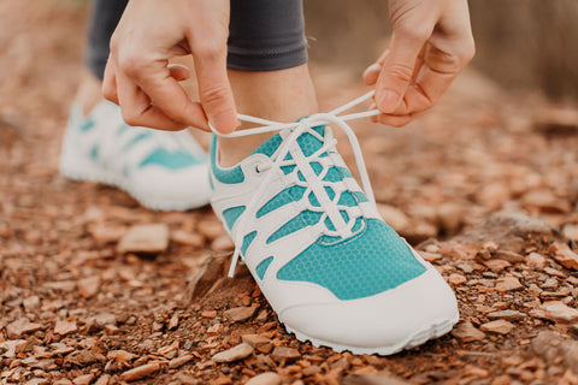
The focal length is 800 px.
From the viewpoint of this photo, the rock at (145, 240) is 66.7cm away.
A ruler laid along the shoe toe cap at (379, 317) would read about 9.3cm.
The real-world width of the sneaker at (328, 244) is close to 8.5cm.
